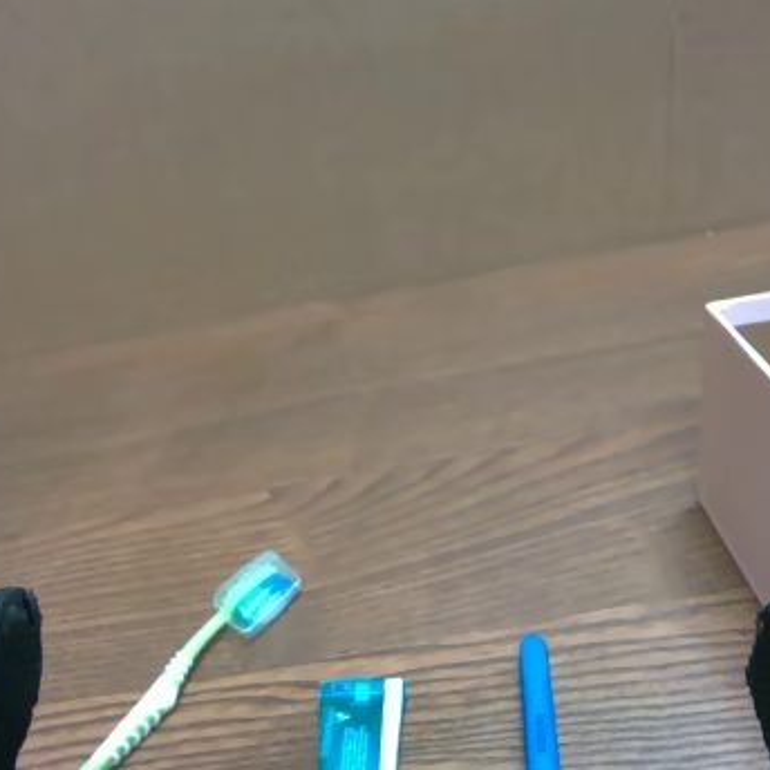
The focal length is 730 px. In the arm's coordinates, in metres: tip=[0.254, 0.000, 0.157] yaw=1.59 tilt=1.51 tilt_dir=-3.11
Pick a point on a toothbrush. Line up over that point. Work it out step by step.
Toothbrush: pixel (164, 692)
Going straight down, the gripper lands: below the picture
Error right in the picture ~ -0.122 m
Error up in the picture ~ 0.121 m
Picture right, in the arm's axes = (cos(yaw), sin(yaw)) = (cos(1.59), sin(1.59)) = (-0.019, 1.000)
Picture up, in the arm's axes = (-sin(yaw), cos(yaw)) = (-1.000, -0.019)
Move = error right * picture right + error up * picture up = -0.122 * (-0.019, 1.000) + 0.121 * (-1.000, -0.019) = (-0.119, -0.124) m
New position = tip + move = (0.254, 0.000) + (-0.119, -0.124) = (0.135, -0.124) m
Length of the move = sqrt((-0.119)**2 + (-0.124)**2) = 0.172 m
Lined up to begin with (within 0.02 m)? 0.172 >= 0.02, so no
